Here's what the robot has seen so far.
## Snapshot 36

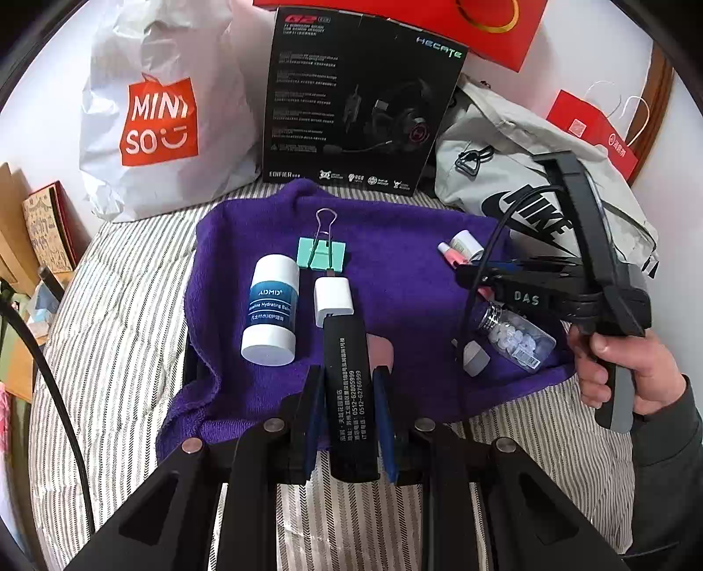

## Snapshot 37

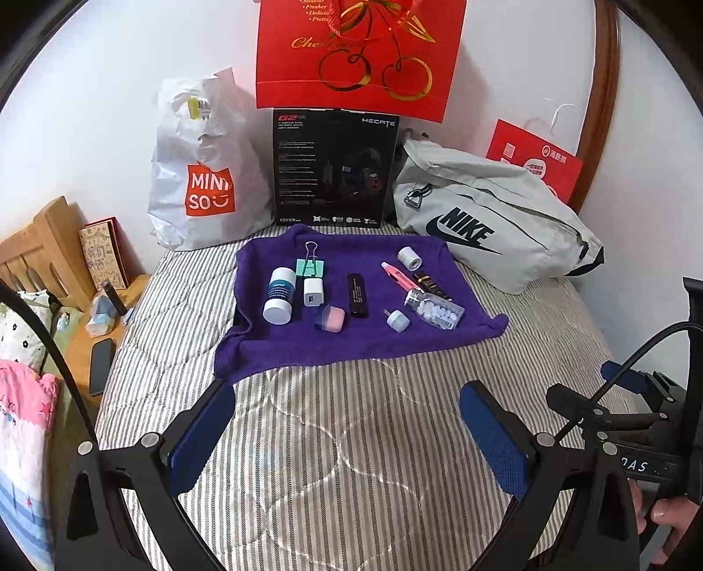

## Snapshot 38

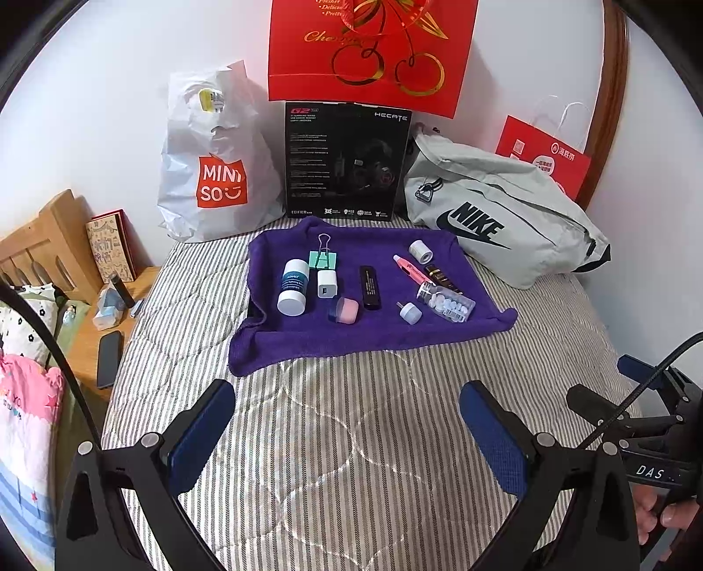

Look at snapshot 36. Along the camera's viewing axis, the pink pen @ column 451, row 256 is 26.6 cm out.
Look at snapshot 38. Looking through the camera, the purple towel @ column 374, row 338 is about 31.2 cm away.
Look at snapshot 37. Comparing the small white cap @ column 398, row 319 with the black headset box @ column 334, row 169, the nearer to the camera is the small white cap.
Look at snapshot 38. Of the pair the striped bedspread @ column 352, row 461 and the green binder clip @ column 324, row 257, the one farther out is the green binder clip.
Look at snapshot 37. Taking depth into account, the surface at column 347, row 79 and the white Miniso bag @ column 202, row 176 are 26.7 cm apart.
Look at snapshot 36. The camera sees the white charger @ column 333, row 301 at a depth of 19.1 cm.
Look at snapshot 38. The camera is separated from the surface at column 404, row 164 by 47.1 cm.
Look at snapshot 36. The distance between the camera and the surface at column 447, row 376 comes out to 20.1 cm.
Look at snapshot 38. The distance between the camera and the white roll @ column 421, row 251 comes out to 42.7 cm.
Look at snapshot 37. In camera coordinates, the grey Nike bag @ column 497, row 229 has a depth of 38.7 cm.
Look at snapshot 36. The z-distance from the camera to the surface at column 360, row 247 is 26.7 cm.
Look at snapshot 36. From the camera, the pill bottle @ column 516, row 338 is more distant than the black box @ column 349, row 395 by 9.5 cm.
